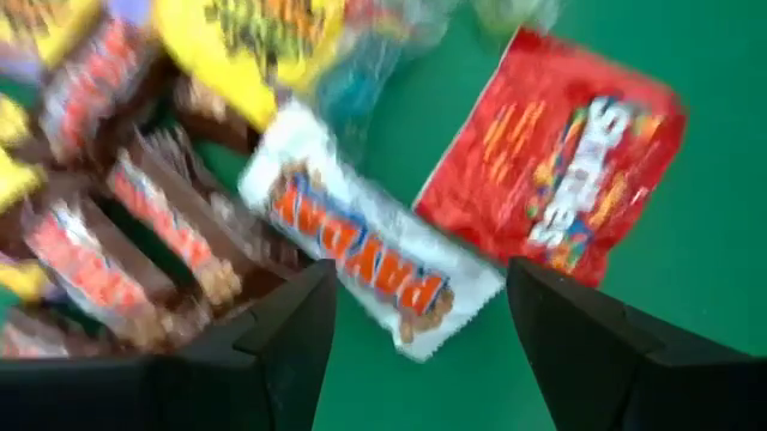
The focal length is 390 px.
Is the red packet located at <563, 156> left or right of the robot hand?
right
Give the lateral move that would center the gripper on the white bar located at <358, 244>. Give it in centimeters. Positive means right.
-1.9
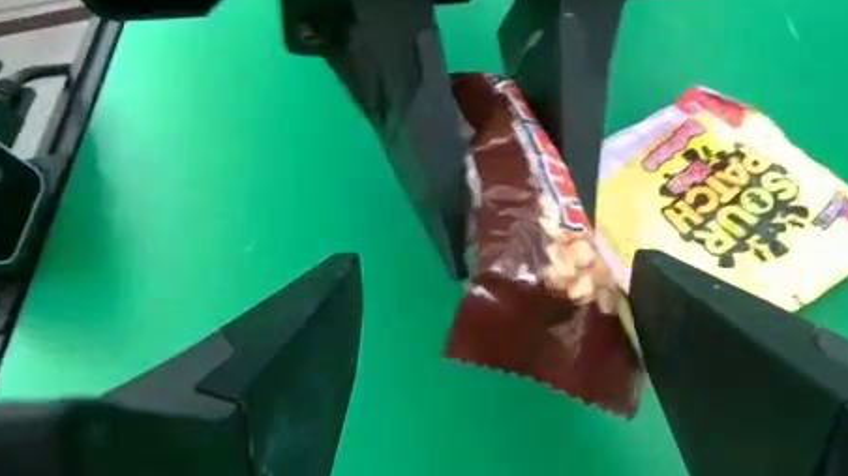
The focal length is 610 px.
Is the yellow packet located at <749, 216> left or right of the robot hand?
right
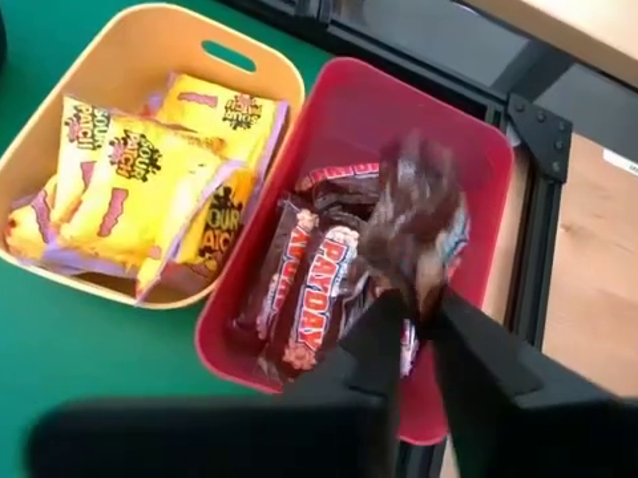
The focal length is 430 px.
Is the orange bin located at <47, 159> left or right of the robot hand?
left
